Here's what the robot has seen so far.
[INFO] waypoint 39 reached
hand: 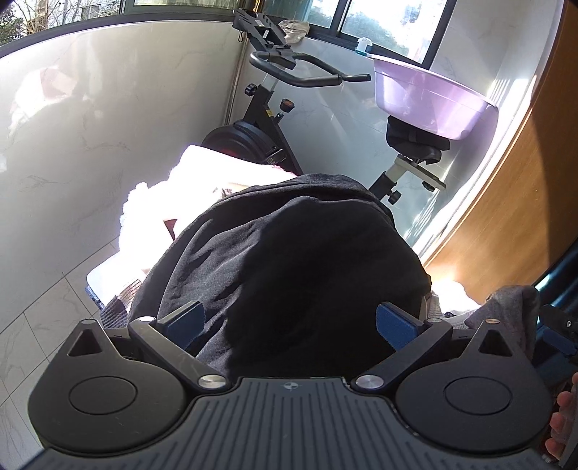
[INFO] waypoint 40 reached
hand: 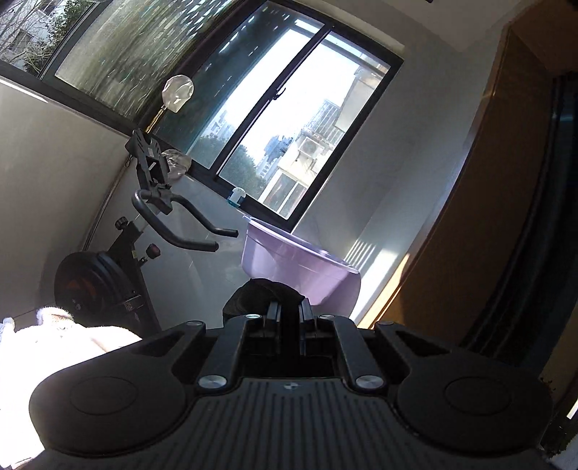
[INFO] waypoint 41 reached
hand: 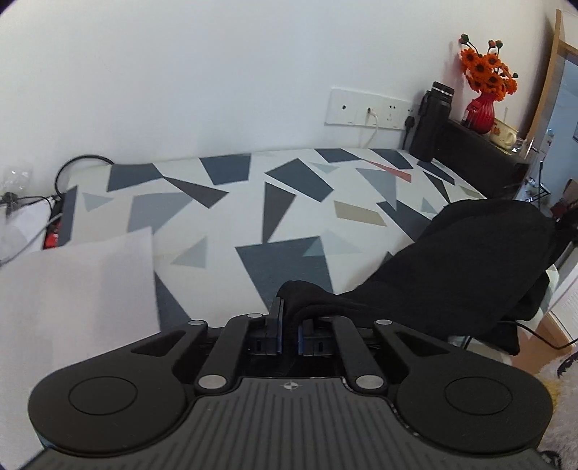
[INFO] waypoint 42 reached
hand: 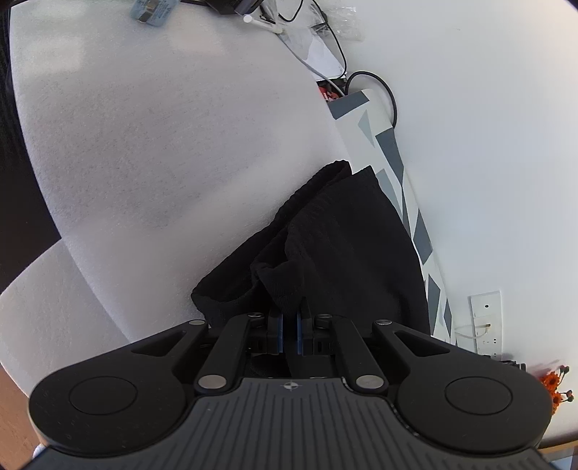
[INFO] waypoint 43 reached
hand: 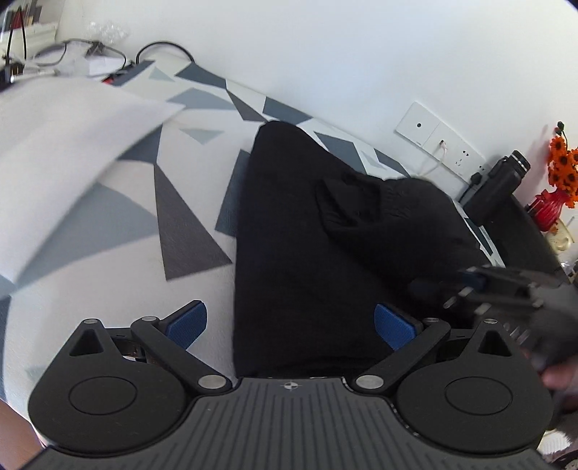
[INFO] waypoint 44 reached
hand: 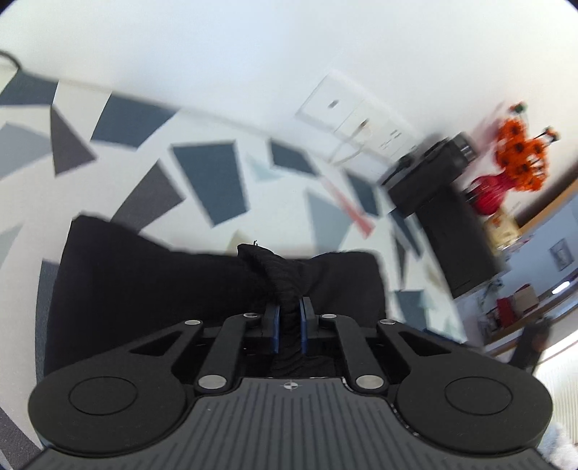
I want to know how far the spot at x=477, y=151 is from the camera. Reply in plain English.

Close to 46.2 centimetres.

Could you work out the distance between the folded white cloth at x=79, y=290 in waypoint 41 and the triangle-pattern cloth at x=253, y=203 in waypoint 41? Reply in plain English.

Looks like 28.2 centimetres.

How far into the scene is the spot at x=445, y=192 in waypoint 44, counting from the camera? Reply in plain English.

Depth: 60.4 centimetres.

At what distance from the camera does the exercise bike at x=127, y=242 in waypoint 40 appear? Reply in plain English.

Somewhere near 84.3 centimetres.

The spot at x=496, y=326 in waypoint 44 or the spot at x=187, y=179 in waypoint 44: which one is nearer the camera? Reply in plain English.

The spot at x=187, y=179 in waypoint 44 sits closer.

